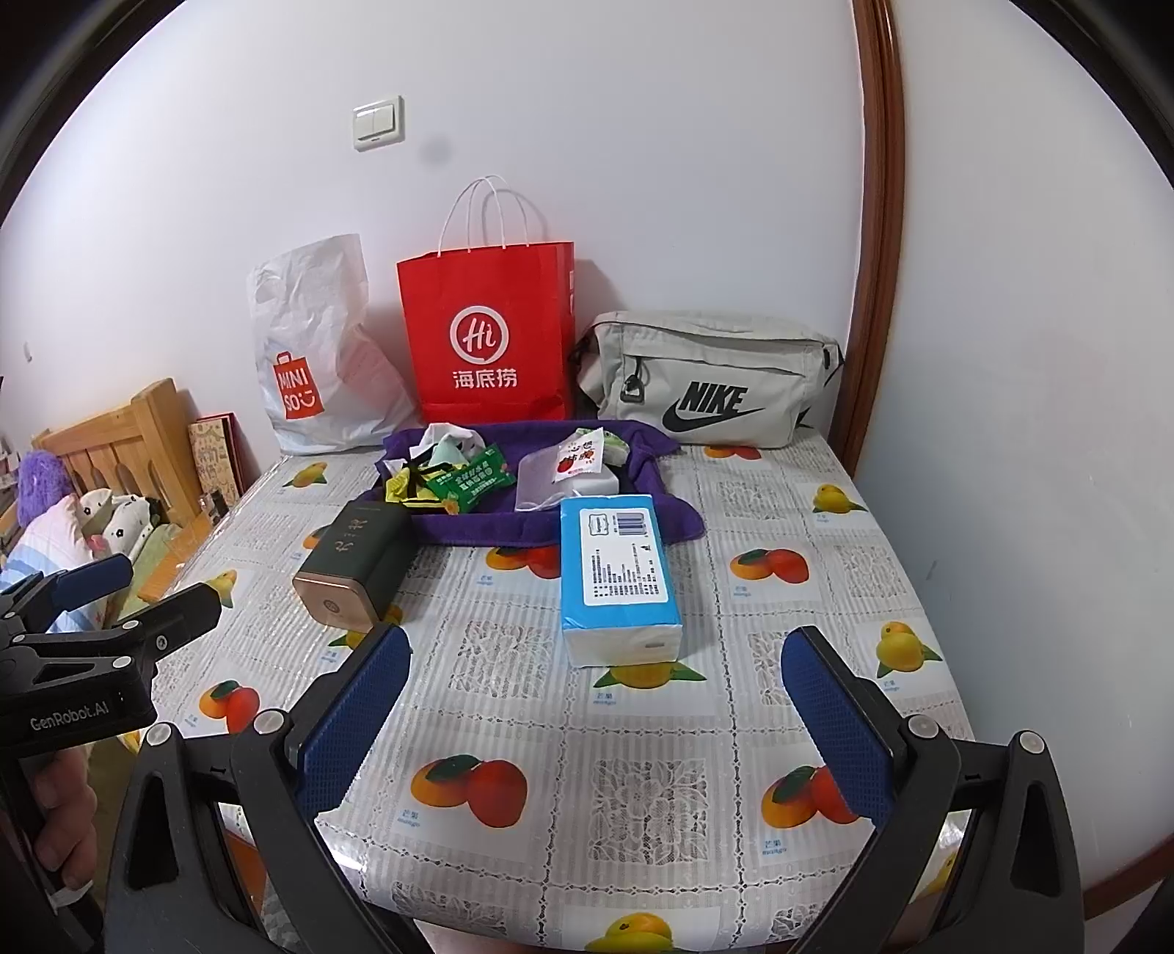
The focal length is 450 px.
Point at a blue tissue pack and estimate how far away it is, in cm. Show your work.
Pixel: (621, 617)
Opposite edges: (561, 583), (668, 578)
Apparent size = √((668 − 561)² + (583 − 578)²) = 107 px
Real size ≈ 8.4 cm
Distance from the camera = focal length × real size / apparent size = 450 × 8.4 / 107 = 35.3 cm
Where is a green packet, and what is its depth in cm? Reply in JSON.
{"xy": [458, 488], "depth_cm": 47.8}
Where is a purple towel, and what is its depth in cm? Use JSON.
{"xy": [495, 525], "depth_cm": 44.9}
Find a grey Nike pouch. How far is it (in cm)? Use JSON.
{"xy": [698, 376], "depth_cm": 58.1}
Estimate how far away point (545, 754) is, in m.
0.287
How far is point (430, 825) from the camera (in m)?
0.234
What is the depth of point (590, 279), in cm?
64.4
